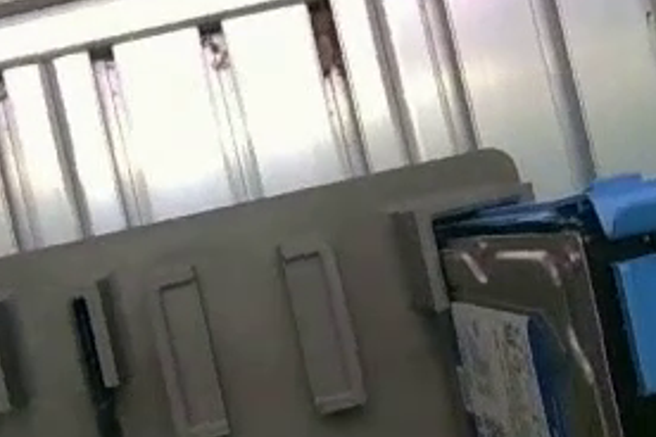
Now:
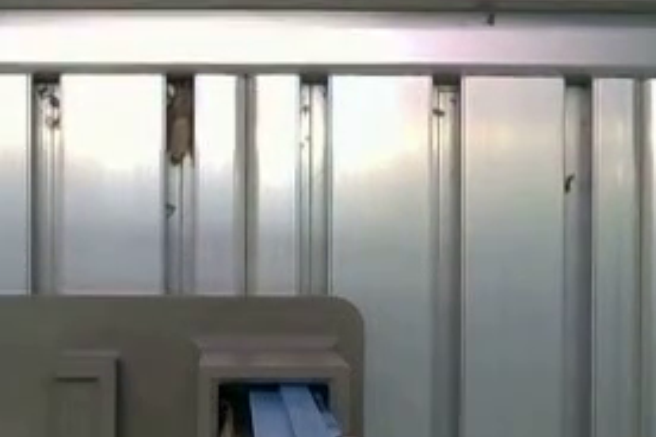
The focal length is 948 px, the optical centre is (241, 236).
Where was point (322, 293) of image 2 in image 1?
[475, 149]
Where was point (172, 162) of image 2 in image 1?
[325, 74]
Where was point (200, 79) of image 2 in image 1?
[334, 0]
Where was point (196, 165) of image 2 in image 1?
[345, 71]
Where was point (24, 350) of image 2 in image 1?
[249, 248]
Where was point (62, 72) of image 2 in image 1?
[222, 19]
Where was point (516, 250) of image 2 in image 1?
[620, 81]
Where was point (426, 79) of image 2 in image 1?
out of view
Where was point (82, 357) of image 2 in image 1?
[297, 242]
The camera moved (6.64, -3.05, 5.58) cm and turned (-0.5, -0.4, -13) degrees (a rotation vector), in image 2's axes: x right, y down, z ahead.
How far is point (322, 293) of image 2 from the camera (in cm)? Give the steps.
Match in image 1: (475, 149)
Lens distortion: small
Corrected for the turn = (475, 149) rotated by (0.5, 0.4, 13) degrees = (497, 196)
Shift in x = 497 − 322 = 175 px
Pixels from centre = 497 − 241 = 256 px
Depth = (focal length × move right − pixels from centre × move ahead) ÷ shift = (948 × 6.64 − 256 × 5.58) ÷ 175 = (6294.72 − 1428.48) ÷ 175 = 4866.24 ÷ 175 = 27.8 cm
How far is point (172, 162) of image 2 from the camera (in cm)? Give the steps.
Match in image 1: (325, 74)
Lens distortion: small
Corrected for the turn = (325, 74) rotated by (0.5, 0.4, 13) degrees = (367, 89)
Shift in x = 367 − 172 = 195 px
Pixels from centre = 367 − 241 = 126 px
Depth = (focal length × move right − pixels from centre × move ahead) ÷ shift = (948 × 6.64 − 126 × 5.58) ÷ 195 = (6294.72 − 703.08) ÷ 195 = 5591.64 ÷ 195 = 28.7 cm
